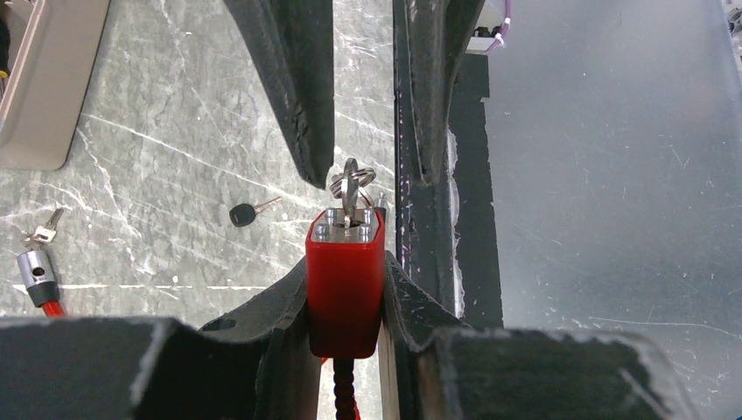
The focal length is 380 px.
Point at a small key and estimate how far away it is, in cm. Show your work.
Position in the image: (243, 213)
Opposite edges: (231, 220), (279, 197)
Span in pixels = √((279 − 231)² + (220 − 197)²) = 53 px
Physical span ≈ 6.2 cm
Depth = focal length × physical span / span in pixels = 380 × 6.2 / 53 = 44.5 cm
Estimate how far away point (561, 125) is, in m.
0.506
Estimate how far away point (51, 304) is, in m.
0.405
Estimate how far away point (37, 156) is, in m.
0.409
